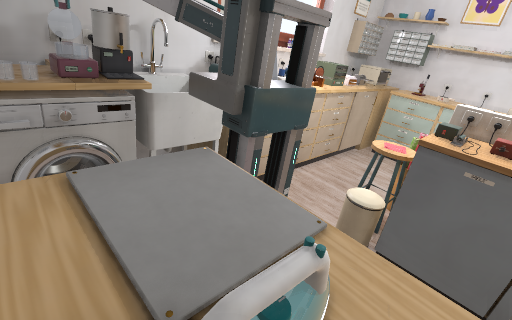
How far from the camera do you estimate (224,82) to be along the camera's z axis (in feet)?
3.009

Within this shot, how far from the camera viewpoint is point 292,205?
25.04 inches

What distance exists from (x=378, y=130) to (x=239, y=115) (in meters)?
3.240

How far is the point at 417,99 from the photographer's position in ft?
10.682

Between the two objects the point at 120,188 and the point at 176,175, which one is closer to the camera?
the point at 120,188

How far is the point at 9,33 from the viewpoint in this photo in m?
1.403

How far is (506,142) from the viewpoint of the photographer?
135.0 cm

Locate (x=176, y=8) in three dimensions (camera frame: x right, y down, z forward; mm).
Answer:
(-312, -594, 1074)

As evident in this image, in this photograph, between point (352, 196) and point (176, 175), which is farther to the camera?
point (352, 196)

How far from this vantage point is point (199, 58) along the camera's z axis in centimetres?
220.5

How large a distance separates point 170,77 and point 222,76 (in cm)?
120.3

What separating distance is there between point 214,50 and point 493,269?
2.282 metres

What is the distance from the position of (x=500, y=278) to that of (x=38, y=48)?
2660 millimetres

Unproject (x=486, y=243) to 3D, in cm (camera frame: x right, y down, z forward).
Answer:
(112.5, 40.7, 133.6)

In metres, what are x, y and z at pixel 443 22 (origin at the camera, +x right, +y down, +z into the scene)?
(2.246, -1.647, 3.281)

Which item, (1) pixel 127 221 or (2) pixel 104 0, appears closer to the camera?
(1) pixel 127 221

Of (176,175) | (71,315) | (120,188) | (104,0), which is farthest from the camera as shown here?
(104,0)

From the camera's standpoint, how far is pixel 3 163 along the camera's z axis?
1106mm

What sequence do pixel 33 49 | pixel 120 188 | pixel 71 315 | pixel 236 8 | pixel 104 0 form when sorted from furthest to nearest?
1. pixel 104 0
2. pixel 33 49
3. pixel 236 8
4. pixel 120 188
5. pixel 71 315

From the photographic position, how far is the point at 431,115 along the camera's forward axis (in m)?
3.218

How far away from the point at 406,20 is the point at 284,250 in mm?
4114

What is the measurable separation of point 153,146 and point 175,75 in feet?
2.259

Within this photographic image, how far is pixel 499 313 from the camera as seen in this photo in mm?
1351
